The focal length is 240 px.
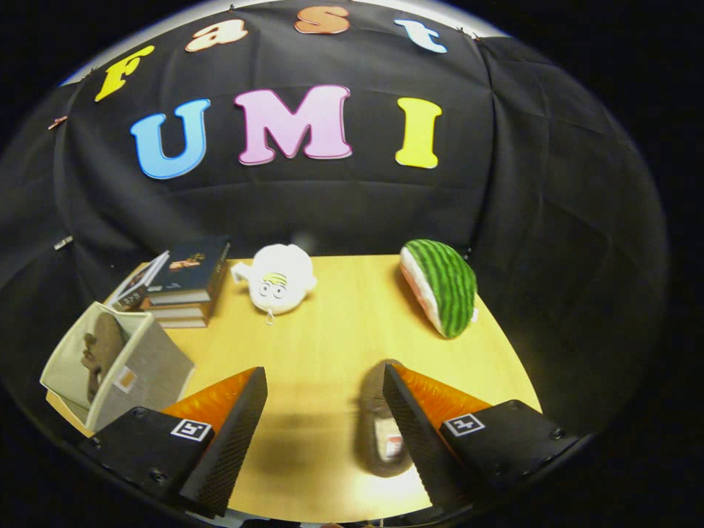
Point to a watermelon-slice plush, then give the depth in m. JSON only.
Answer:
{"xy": [443, 284], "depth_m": 0.444}

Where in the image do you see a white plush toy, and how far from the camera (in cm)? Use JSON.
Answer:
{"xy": [279, 282], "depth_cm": 48.6}

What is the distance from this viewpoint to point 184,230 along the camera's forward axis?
0.72m

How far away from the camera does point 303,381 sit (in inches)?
13.88

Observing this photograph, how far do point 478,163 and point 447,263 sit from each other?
642mm

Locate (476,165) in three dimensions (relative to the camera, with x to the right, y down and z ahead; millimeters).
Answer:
(506, -450, 792)

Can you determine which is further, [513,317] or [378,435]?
[513,317]

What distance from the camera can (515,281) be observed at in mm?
777

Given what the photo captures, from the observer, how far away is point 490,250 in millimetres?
899

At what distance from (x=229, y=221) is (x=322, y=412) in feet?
2.40

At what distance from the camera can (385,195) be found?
81.1cm

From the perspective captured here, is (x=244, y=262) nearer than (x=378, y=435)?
No

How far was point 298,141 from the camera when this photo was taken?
0.65 metres

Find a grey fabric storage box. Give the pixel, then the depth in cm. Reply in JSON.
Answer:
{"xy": [144, 370], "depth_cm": 21.4}

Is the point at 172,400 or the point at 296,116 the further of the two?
the point at 296,116

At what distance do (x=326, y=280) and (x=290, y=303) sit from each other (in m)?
0.15

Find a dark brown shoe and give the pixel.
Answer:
(98, 352)

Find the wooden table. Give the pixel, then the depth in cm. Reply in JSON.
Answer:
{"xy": [320, 345], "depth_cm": 43.1}

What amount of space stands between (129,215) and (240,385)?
3.245 ft

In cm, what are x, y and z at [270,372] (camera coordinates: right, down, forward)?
(-13.8, 21.9, 36.3)

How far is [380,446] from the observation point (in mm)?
216

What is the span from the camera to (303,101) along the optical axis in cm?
56.5
